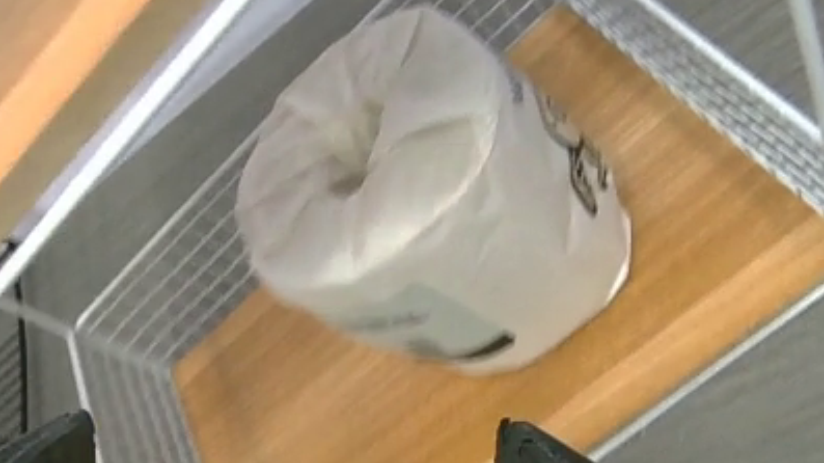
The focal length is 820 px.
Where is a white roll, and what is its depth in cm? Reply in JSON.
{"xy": [422, 206], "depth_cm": 24.7}
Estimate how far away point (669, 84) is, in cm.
32.8
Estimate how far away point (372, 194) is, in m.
0.257
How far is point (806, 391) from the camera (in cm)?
27.9
